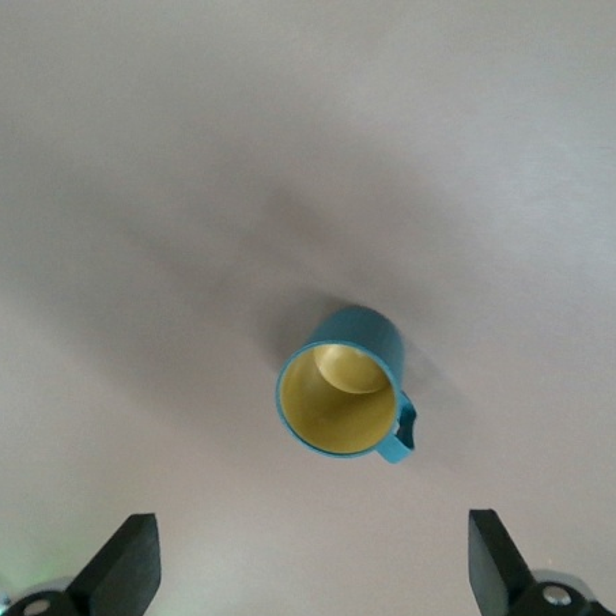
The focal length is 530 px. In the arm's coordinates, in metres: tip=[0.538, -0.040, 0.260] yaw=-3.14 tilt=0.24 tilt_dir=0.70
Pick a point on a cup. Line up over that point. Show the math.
Cup: pixel (343, 404)
Spot straight below the gripper: (386, 334)
Offset right in the picture ≈ -0.035 m
Offset up in the picture ≈ -0.063 m
Picture right, in the arm's axes = (cos(yaw), sin(yaw)) = (cos(-3.14), sin(-3.14)) = (-1.000, -0.002)
Picture up, in the arm's axes = (-sin(yaw), cos(yaw)) = (0.002, -1.000)
Move = offset right × picture right + offset up × picture up = -0.035 × (-1.000, -0.002) + (-0.063) × (0.002, -1.000) = (0.035, 0.063) m
New position = tip + move = (0.538, -0.040) + (0.035, 0.063) = (0.573, 0.023) m
Length of the move = √(0.035² + 0.063²) = 0.072 m
Already lined up (within 0.02 m)? 0.072 ≥ 0.02, so no
